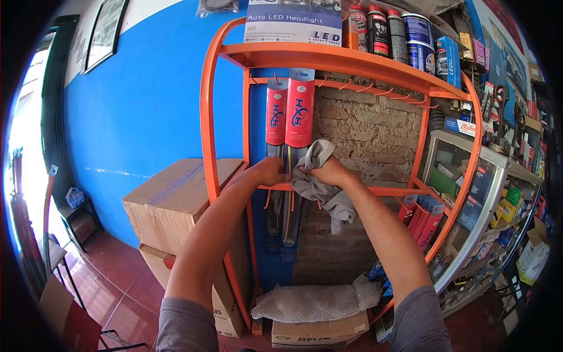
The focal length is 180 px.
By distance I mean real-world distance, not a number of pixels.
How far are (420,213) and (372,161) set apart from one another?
0.897 feet

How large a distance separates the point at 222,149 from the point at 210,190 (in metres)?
0.327

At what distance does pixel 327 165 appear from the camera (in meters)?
0.437

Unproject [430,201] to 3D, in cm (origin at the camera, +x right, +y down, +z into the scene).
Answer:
(46.8, 8.4, 43.2)

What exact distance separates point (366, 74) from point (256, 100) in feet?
1.237

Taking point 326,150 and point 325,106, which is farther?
point 325,106

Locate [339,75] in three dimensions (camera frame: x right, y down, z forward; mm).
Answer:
(190, -344, 534)

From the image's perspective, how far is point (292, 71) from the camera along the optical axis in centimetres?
39.5

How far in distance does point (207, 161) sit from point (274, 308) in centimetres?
55.5

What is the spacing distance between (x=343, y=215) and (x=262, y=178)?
19.9cm

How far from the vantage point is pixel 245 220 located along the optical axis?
2.493 feet

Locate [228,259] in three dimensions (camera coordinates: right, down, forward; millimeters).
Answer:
(-157, 237, 451)

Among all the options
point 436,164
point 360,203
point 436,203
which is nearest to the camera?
point 360,203

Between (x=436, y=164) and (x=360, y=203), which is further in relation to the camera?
(x=436, y=164)

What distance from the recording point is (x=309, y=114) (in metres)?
0.437

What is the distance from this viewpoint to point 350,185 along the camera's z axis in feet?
1.230

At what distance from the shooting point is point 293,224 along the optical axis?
600mm

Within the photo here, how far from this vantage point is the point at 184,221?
343 millimetres

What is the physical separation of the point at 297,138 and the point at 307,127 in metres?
0.037

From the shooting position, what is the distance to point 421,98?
506mm

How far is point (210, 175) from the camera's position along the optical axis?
34.4 cm

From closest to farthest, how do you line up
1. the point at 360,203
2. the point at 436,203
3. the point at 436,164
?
the point at 360,203, the point at 436,203, the point at 436,164

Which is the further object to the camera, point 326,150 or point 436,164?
point 436,164
